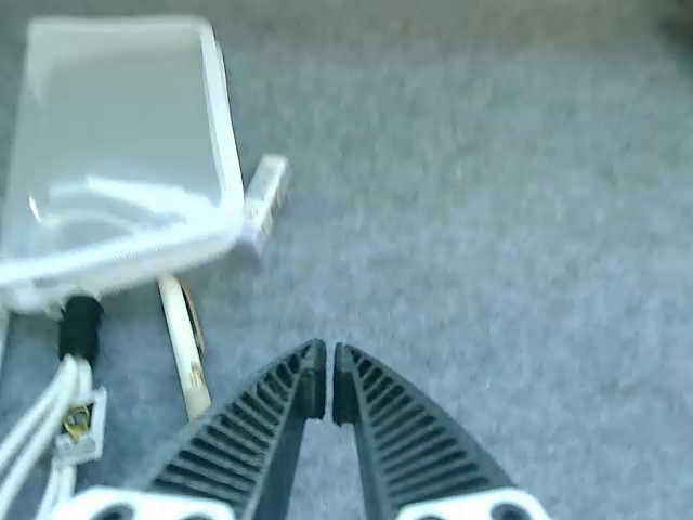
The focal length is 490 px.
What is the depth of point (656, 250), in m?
0.271
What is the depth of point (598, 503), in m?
0.203
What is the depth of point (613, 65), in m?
0.358
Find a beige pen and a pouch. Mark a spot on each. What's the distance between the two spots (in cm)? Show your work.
Beige pen: at (178, 346), depth ≈ 22.8 cm
Pouch: at (118, 153), depth ≈ 30.1 cm
Gap across the image ≈ 12.3 cm
Depth gap = 30.1 - 22.8 = 7.3 cm
Total distance = √(gap across the image² + depth gap²) = √(12.3² + 7.3²) = 14.3 cm
